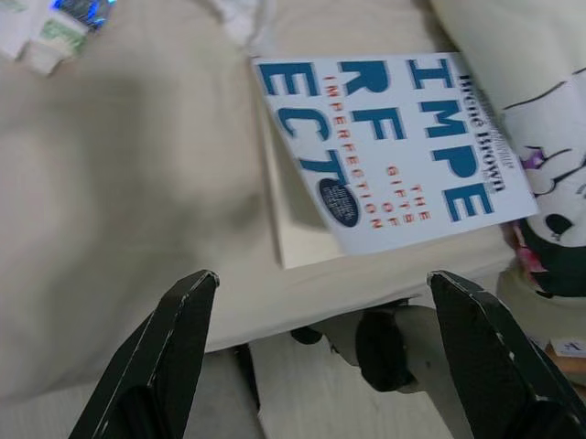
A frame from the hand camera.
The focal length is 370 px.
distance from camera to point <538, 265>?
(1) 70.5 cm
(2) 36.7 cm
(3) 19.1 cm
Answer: (2) 36.7 cm
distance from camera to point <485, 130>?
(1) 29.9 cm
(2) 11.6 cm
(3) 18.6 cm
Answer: (1) 29.9 cm
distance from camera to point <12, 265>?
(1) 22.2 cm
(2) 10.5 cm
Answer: (1) 22.2 cm
